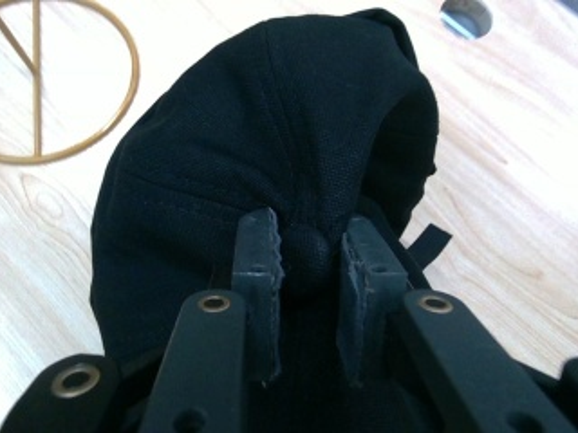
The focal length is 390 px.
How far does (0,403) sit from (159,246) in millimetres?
209

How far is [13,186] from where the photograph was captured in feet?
0.90

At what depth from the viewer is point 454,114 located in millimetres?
342

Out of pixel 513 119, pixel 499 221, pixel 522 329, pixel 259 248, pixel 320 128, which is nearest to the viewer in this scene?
pixel 259 248

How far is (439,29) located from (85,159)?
32.9cm

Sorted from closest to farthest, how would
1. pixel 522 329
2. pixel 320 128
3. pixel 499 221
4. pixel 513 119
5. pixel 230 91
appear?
pixel 320 128
pixel 230 91
pixel 522 329
pixel 499 221
pixel 513 119

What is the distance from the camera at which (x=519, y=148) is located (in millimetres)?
340

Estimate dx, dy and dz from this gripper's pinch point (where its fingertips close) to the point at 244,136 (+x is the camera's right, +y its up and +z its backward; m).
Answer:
(-0.016, 0.032, -0.011)

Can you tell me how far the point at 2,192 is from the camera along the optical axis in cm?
27.3

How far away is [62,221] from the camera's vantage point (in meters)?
0.27

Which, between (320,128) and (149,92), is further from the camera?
(149,92)

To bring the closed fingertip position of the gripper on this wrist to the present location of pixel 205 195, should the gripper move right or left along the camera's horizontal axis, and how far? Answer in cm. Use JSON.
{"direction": "left", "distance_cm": 2.8}

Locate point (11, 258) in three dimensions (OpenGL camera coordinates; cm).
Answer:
(-19.3, -3.0, -26.1)

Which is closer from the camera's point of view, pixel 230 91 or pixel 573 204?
pixel 230 91

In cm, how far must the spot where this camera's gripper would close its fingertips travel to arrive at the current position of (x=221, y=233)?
2.2

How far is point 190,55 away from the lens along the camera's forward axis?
326mm

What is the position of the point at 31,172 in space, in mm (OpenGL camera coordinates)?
(-192, 33, -280)

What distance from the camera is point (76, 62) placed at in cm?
31.0

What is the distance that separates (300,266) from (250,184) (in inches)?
1.24

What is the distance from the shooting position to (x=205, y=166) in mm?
122

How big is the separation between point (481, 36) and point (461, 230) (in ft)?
0.63

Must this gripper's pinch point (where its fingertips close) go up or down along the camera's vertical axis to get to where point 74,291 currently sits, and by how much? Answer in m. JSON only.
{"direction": "down", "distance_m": 0.045}

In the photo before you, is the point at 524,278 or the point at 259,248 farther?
the point at 524,278

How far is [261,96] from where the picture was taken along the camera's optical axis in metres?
0.12

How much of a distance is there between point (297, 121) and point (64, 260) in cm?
22.8

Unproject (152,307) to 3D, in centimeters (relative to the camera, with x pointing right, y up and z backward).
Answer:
(-4.4, -3.0, -12.4)

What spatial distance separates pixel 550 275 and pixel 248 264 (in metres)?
0.31
